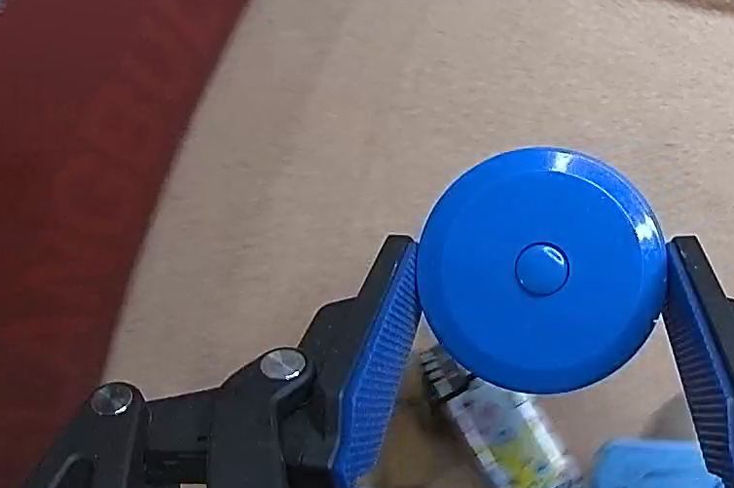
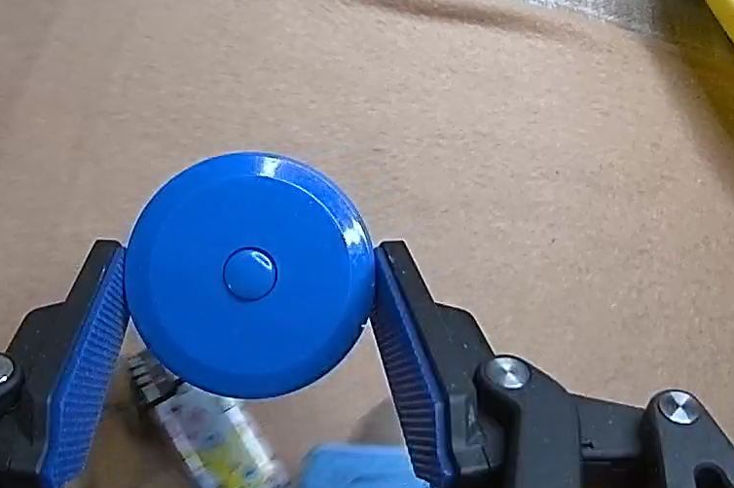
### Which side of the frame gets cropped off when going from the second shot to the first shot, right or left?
right

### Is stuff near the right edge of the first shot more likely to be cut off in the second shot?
no

